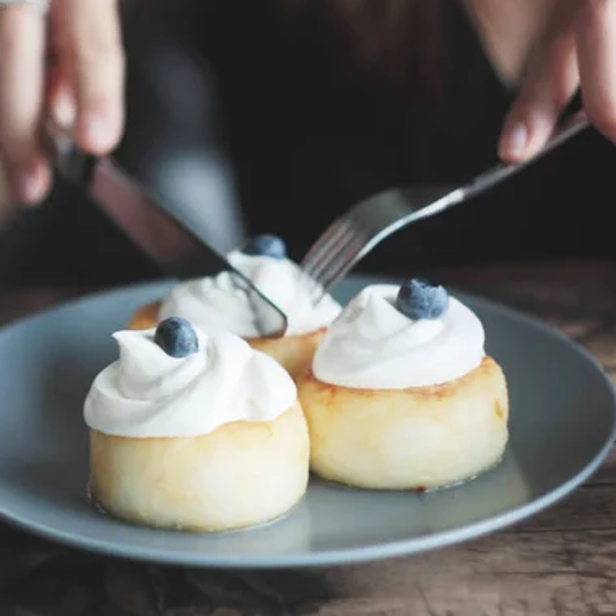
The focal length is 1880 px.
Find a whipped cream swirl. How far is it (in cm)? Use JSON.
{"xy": [186, 387], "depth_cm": 51.2}
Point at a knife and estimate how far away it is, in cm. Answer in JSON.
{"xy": [153, 225], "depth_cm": 62.5}
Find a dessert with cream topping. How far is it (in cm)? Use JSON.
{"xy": [195, 431], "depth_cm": 50.5}
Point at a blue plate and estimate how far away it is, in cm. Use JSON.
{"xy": [44, 442], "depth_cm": 56.4}
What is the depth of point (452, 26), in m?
0.901
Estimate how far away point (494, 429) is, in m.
0.532
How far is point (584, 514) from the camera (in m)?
0.515
